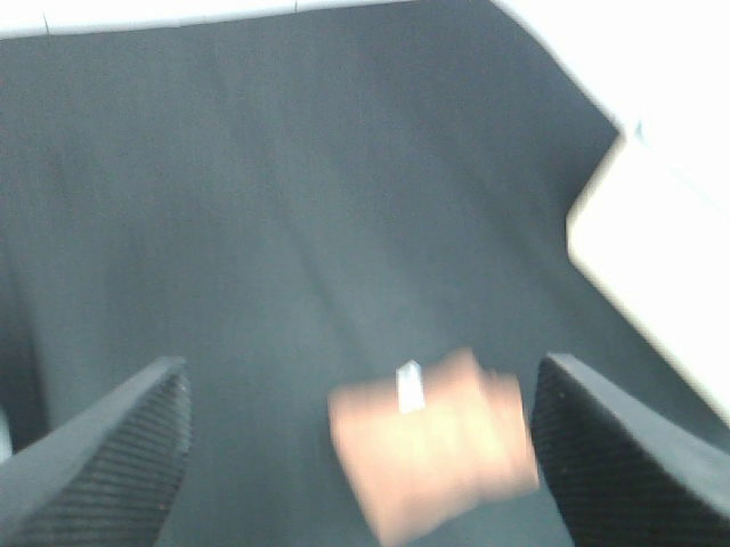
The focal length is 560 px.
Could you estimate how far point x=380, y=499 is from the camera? Around 470 millimetres.
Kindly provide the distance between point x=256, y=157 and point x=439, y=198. Roughly 230 millimetres.
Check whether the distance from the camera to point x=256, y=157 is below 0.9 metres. Yes
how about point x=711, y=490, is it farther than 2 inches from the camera Yes
